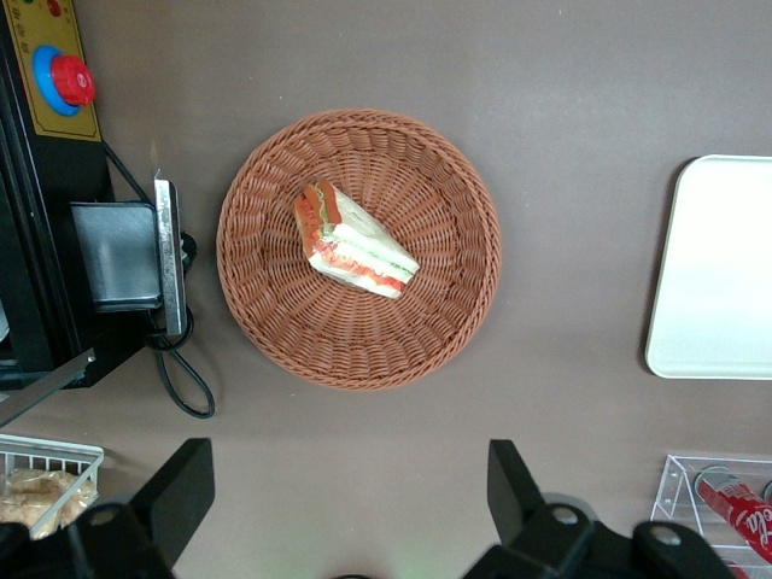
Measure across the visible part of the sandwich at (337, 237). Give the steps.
Physical span: about 14.8 cm
Edges: (294, 201), (402, 291)
Span in pixels = sqrt((402 - 294)^2 + (291 - 201)^2) = 141 px
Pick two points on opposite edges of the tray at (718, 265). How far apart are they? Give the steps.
Physical span: about 26.9 cm
Edges: (708, 156), (708, 378)
Span in pixels = 378 - 156 = 222 px
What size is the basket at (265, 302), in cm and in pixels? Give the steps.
Physical span: about 29.3 cm
Edges: (216, 250), (501, 250)
Span in pixels = 501 - 216 = 285 px
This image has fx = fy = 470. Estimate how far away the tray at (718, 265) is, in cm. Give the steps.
Distance = focal length * physical span / span in pixels = 470 * 26.9 / 222 = 57.0 cm
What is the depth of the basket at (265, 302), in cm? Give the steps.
Distance = focal length * physical span / span in pixels = 470 * 29.3 / 285 = 48.3 cm
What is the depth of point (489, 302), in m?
0.494
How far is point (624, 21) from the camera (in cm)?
47.9
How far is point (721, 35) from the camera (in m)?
0.484
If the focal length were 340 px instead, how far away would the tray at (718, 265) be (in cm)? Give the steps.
Distance = focal length * physical span / span in pixels = 340 * 26.9 / 222 = 41.2 cm
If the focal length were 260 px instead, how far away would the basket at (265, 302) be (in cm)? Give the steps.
Distance = focal length * physical span / span in pixels = 260 * 29.3 / 285 = 26.7 cm
